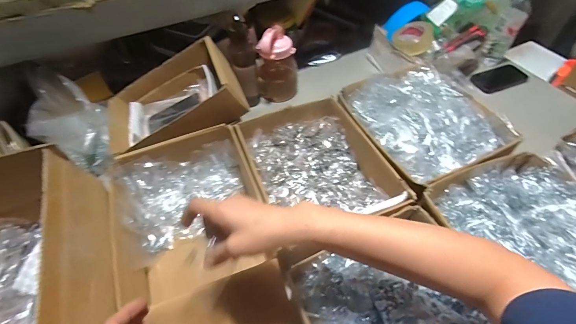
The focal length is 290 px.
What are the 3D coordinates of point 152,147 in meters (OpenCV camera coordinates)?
(-0.281, -0.031, 0.609)

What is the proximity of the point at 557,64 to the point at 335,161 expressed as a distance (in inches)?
39.42

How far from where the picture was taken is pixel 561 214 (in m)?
0.48

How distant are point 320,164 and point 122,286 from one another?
44.1 centimetres

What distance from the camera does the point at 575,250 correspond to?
0.43 meters

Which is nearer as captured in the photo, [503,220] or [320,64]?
[503,220]

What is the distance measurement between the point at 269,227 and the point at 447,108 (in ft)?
1.73

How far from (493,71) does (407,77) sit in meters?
0.52

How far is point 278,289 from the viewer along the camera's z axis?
1.550 ft

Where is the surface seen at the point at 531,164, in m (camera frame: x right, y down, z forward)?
(0.478, 0.006, 0.576)

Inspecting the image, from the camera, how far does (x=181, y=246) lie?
60.1 centimetres

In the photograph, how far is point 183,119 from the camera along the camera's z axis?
62.6cm

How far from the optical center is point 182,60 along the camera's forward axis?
725mm

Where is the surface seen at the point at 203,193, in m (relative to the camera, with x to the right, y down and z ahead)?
(-0.183, 0.068, 0.635)

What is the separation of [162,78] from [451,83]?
70.9 centimetres

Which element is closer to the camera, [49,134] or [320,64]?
[49,134]

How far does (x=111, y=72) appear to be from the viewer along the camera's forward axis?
77.9cm

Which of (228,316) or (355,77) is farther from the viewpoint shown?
(355,77)

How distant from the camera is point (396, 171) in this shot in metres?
0.56

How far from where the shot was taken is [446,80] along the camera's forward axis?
70.4 cm

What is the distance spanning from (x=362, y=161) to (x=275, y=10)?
576mm

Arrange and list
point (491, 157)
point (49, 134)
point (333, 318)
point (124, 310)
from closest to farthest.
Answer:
point (124, 310) → point (333, 318) → point (491, 157) → point (49, 134)

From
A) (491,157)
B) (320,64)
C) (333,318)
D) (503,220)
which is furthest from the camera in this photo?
(320,64)
